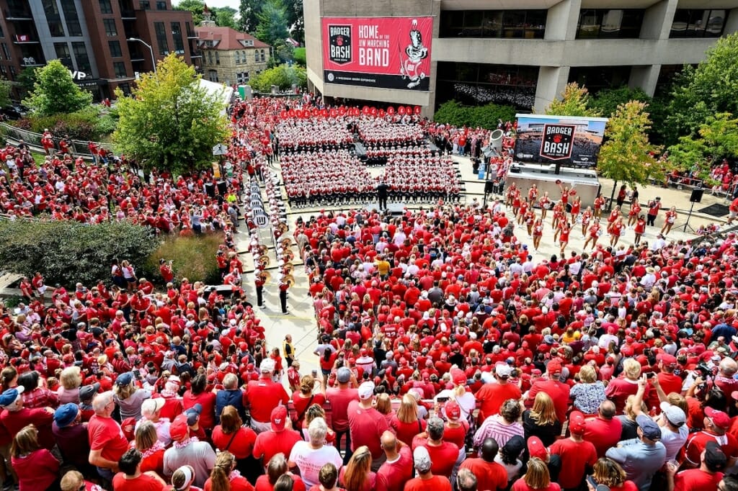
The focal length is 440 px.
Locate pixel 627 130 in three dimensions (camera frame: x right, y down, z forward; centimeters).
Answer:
(1221, -543, 2070)

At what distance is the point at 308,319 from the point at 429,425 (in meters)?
9.05

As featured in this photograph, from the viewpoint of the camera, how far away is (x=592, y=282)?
11.4m

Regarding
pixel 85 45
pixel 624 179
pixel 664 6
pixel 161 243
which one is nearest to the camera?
pixel 161 243

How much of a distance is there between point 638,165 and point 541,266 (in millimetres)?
11676

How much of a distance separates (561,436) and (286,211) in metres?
17.4

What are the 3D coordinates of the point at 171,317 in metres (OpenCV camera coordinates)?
(-4.71, 1.71, 10.44)

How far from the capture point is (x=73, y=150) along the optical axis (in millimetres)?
27656

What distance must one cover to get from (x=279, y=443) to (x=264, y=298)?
9.82m

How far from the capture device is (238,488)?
13.7 ft

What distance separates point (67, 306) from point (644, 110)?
33.7m

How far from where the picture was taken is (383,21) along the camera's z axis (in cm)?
3591

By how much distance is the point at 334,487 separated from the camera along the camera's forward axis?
4035 mm

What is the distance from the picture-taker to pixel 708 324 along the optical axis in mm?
8906

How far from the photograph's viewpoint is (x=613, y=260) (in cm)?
1348

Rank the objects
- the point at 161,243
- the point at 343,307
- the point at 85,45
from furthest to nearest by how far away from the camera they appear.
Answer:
the point at 85,45, the point at 161,243, the point at 343,307

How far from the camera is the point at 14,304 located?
13680 millimetres

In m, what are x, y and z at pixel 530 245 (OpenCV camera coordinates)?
(6.60, 0.01, 17.95)

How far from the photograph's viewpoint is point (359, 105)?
138ft

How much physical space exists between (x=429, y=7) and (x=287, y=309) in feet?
98.2

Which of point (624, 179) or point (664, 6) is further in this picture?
point (664, 6)

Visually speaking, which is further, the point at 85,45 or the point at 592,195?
the point at 85,45

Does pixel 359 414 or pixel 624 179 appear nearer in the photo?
pixel 359 414
